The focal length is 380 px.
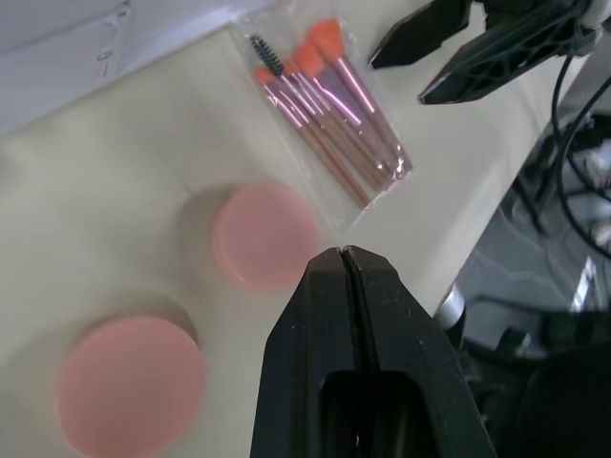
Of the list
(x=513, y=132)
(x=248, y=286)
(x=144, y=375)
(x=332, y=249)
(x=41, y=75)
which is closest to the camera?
(x=332, y=249)

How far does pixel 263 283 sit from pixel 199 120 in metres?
0.09

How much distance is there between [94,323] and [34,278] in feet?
0.09

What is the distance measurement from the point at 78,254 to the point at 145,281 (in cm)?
2.8

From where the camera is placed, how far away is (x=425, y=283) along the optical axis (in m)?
0.26

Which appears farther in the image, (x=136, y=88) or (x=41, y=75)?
(x=136, y=88)

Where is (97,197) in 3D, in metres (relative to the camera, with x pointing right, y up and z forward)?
(-0.087, 0.013, 0.157)

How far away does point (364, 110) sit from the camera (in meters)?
0.24

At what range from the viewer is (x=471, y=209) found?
0.30 metres

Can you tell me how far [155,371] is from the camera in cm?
14.6

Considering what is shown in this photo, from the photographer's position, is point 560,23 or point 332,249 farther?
point 560,23

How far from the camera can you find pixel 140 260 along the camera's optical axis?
6.40 inches

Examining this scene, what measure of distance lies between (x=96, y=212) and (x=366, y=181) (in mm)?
153

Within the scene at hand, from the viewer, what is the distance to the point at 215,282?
17.8cm

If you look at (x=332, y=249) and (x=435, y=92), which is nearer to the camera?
(x=332, y=249)

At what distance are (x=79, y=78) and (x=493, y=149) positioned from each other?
315mm

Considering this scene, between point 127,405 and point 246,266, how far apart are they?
0.236ft

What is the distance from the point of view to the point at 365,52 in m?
0.25

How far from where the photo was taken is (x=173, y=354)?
5.96 inches

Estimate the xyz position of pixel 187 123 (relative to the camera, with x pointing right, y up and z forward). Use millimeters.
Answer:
(-57, 50, 182)

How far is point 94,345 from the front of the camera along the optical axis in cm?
13.7

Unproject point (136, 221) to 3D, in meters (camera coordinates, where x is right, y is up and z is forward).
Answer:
(-0.073, 0.002, 0.164)

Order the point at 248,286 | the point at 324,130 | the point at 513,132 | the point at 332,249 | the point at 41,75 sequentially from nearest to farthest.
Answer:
the point at 332,249 < the point at 41,75 < the point at 248,286 < the point at 324,130 < the point at 513,132
